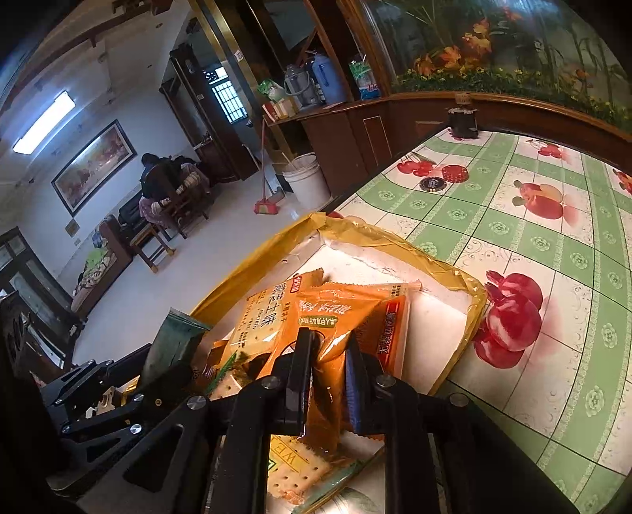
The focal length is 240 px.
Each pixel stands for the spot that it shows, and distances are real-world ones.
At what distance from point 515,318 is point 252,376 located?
0.628 ft

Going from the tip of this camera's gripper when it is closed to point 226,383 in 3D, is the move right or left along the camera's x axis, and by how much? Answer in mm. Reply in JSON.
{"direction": "left", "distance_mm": 59}

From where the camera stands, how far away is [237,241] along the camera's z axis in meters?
2.068

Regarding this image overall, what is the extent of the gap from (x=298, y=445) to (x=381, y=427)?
72 millimetres

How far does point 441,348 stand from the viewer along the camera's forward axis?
0.150 meters

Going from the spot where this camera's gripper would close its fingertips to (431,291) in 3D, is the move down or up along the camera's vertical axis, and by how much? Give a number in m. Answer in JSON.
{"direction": "up", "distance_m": 0.022}

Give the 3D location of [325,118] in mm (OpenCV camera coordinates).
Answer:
(17, -915, 1241)

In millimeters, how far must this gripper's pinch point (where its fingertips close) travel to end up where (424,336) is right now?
80

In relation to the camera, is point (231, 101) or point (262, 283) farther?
point (231, 101)

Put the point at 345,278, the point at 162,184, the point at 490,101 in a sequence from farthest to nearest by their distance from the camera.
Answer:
the point at 162,184 → the point at 490,101 → the point at 345,278

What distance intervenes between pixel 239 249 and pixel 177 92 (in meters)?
3.754

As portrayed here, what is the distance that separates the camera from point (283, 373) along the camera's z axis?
84 millimetres

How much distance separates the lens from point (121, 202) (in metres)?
3.322

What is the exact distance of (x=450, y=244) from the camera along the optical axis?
211mm

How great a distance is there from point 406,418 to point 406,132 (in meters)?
1.409

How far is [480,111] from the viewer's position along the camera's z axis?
0.734 m

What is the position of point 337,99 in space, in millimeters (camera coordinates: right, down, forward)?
(91, -1063, 1218)

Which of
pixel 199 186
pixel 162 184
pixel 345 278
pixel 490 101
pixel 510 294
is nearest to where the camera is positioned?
pixel 510 294

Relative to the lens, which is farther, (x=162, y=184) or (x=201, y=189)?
(x=201, y=189)

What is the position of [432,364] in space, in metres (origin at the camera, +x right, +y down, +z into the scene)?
(0.075, 0.062, 0.145)

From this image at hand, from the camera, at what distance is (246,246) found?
1945 millimetres

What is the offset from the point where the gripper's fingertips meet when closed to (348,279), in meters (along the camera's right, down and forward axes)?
(0.023, -0.030, 0.095)

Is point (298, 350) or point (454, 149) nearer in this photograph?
point (298, 350)

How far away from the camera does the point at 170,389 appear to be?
123mm

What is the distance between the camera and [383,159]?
1.307 meters

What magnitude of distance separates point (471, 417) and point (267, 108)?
6.692 ft

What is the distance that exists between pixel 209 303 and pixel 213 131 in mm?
3665
